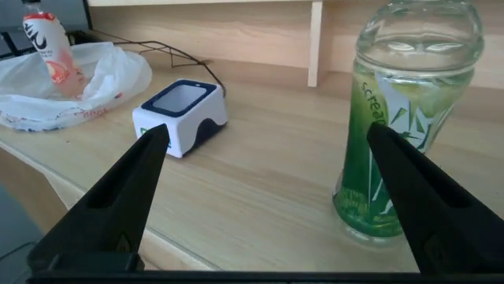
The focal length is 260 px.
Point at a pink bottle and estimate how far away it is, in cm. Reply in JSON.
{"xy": [48, 47], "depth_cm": 55.0}
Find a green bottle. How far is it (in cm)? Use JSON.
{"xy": [402, 118], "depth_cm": 15.4}
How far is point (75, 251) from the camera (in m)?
0.061
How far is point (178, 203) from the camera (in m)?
0.303
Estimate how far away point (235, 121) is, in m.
0.443
